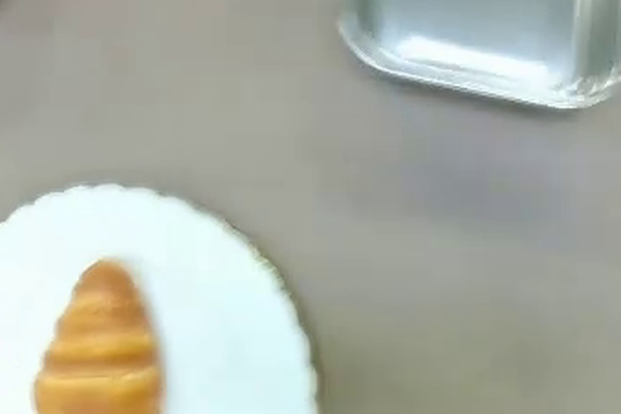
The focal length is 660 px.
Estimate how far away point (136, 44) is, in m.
0.343
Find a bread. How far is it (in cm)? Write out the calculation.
Location: (98, 385)
Edges: (37, 380), (161, 397)
Size in the image = √((161 - 37)² + (397 - 380)²) = 125 px
Actual size ≈ 6.6 cm
Depth = focal length × actual size / size in the image = 660 × 6.6 / 125 = 34.8 cm
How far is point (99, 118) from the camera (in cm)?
35.2
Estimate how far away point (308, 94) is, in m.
0.328
